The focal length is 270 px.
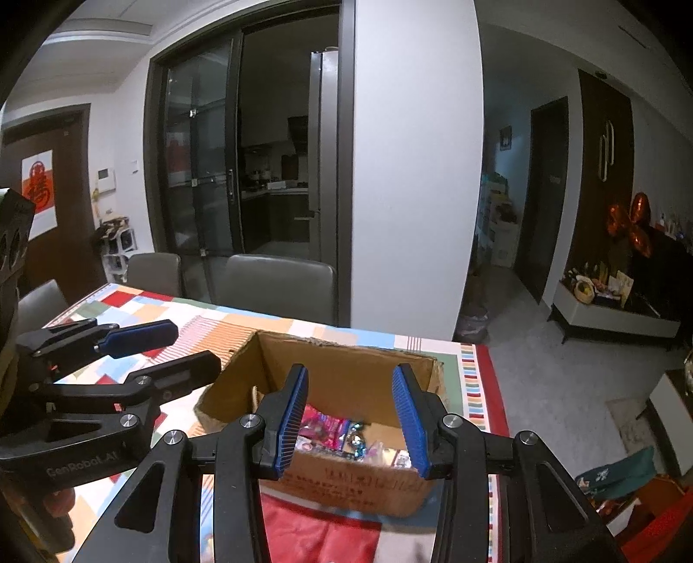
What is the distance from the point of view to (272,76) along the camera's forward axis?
255.0 cm

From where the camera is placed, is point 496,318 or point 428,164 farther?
point 496,318

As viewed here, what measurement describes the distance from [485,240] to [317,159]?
8.856 ft

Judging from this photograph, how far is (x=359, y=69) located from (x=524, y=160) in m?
2.734

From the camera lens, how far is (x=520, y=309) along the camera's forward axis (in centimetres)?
210.6

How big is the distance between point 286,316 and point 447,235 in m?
0.863

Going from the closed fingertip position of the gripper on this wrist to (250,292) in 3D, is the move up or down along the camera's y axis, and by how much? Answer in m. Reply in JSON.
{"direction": "up", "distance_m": 0.054}

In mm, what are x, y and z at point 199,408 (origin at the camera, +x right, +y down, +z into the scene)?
(-145, 104, 209)

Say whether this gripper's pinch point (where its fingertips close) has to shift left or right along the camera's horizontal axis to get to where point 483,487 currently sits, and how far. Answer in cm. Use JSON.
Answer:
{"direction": "right", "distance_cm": 3.2}

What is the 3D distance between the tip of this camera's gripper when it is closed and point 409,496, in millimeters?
163

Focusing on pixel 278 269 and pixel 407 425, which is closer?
pixel 407 425

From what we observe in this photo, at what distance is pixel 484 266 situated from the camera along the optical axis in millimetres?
2980

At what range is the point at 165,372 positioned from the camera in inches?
3.89

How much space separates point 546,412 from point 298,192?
331.7cm

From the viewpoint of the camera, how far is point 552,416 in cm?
106.3

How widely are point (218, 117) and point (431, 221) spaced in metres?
1.393

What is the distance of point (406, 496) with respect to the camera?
0.629ft

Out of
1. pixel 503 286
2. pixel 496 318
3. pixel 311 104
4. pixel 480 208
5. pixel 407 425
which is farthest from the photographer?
pixel 480 208

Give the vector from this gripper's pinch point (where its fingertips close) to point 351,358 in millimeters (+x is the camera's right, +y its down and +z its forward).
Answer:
(-1, 34, 179)

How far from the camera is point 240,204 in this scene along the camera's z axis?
4.814 ft

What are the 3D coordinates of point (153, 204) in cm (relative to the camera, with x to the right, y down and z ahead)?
(-146.1, -70.0, 149.5)

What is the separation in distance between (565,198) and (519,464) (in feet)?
8.636

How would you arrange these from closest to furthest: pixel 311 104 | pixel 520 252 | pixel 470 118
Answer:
pixel 470 118
pixel 311 104
pixel 520 252

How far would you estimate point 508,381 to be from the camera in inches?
53.00

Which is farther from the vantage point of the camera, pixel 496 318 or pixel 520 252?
pixel 520 252

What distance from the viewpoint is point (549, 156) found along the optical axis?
187.0 centimetres

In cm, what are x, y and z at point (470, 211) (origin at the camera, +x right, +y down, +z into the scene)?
(55.1, -39.8, 109.7)
